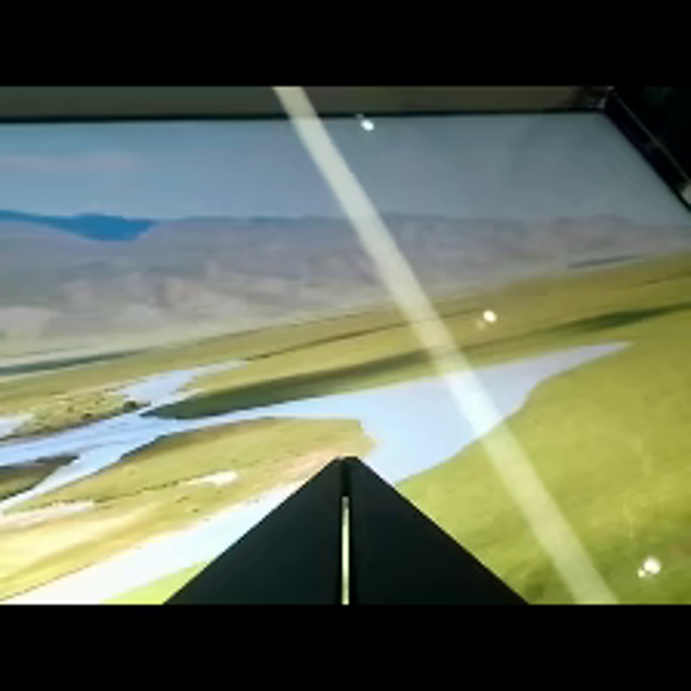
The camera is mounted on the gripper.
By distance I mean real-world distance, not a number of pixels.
From pixel (646,297) to pixel (155,235) it is 55 cm.
From pixel (529,325) to pixel (596,174) it is 34 cm.
From pixel (587,254) to pixel (609,343) it is 14 cm.
Relative to the camera, pixel (529,325) sits at a depth of 76 cm.
Of pixel (155,235) and pixel (587,254), the shallower in depth is pixel (155,235).
From the lens, pixel (510,161) is about 94 cm away.
Pixel (609,343) and pixel (596,174) differ in depth, and the closer of them is pixel (609,343).
